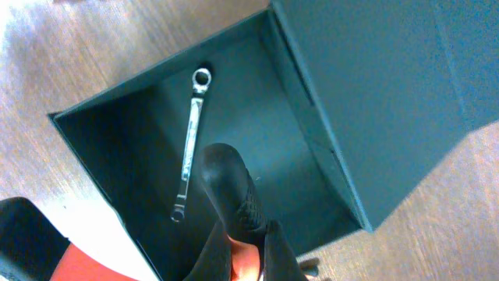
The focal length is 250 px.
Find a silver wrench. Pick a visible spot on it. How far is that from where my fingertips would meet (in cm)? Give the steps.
Where the fingertips would meet: pixel (246, 232), depth ≈ 9.5 cm
Silver wrench: pixel (201, 76), depth ≈ 25.7 cm
Forward = object depth − fingertip depth = 25.7 − 9.5 = 16.2 cm
Right of the fingertips ≈ -4.6 cm
Down from the fingertips ≈ -9.9 cm
Distance = √(forward² + right² + down²) = √(16.2² + (-4.6)² + (-9.9)²) = 19.5 cm
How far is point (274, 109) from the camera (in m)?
0.270
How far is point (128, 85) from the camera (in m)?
0.200
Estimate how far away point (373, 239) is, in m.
0.309
